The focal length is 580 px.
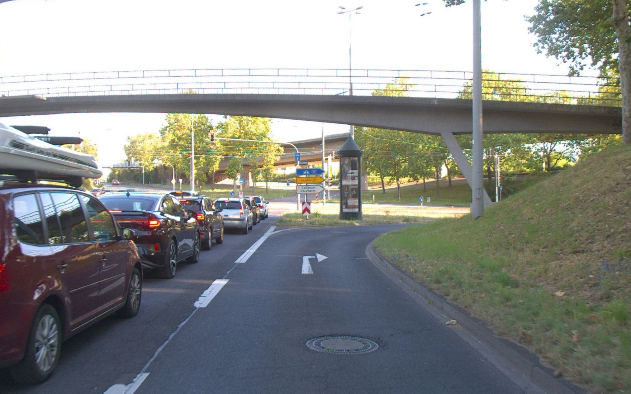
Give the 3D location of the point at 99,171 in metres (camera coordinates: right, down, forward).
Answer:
(-2.53, -0.29, 6.77)

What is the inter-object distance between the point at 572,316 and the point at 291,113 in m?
24.8

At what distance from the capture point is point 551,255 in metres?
10.7

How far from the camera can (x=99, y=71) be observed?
31427 mm

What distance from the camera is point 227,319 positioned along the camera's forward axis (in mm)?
6966

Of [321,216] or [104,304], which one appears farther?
[321,216]

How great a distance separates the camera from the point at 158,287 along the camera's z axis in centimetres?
961

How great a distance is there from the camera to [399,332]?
6498mm

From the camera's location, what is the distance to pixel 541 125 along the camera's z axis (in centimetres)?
2714

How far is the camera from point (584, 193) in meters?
14.6

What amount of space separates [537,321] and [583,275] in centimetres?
329

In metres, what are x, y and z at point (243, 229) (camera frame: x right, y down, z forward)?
(-3.08, 1.31, 24.85)

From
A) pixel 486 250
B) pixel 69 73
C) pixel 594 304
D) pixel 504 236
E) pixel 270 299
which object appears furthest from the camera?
pixel 69 73

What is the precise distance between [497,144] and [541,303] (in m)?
73.8

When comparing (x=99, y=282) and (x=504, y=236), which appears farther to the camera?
(x=504, y=236)

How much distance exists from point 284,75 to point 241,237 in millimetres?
10661

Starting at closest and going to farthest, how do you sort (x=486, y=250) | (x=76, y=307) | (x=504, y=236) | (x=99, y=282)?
1. (x=76, y=307)
2. (x=99, y=282)
3. (x=486, y=250)
4. (x=504, y=236)

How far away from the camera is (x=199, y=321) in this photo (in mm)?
6831

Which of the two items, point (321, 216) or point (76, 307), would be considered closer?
point (76, 307)

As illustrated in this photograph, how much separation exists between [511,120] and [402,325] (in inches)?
892

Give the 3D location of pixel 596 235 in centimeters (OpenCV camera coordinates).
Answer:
(525, 68, 1088)

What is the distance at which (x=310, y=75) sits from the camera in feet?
93.7

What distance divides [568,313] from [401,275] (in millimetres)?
4839
